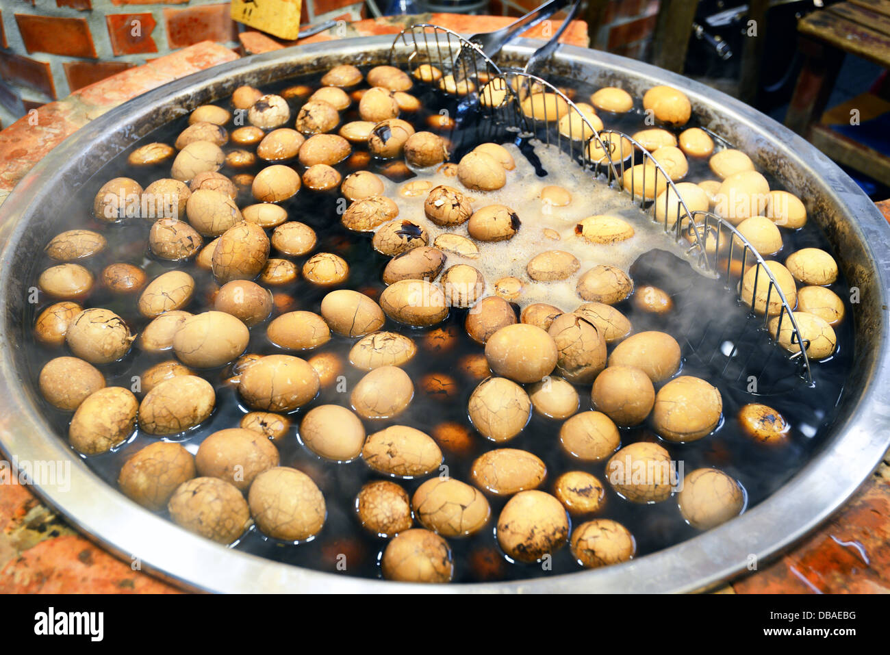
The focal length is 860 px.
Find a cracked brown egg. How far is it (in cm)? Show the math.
Pixel: (236, 456)
Edges: (195, 457), (278, 454)
Size in pixels = sqrt((278 - 195)^2 + (457 - 454)^2) = 83 px
Actual size ≈ 5.4 cm
Depth = focal length * actual size / size in pixels = 860 * 5.4 / 83 = 56.0 cm
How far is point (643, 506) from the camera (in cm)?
56.1
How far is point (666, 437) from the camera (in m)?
0.595
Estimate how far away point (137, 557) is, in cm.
49.6
